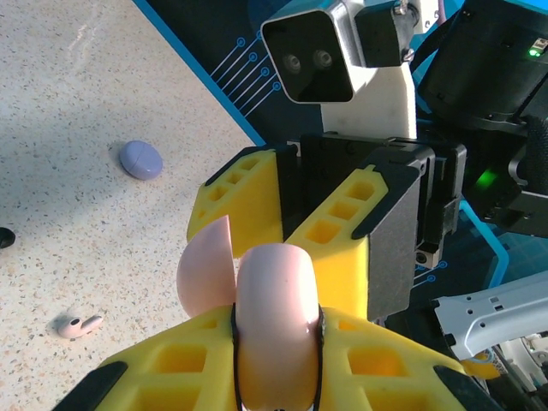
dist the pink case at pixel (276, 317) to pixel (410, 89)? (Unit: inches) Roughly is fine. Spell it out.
Five inches.
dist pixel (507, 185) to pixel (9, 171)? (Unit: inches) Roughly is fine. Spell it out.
Fifteen inches.
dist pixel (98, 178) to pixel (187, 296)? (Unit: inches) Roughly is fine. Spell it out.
Eleven inches.
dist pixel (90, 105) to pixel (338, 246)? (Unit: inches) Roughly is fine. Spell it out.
Fifteen inches.
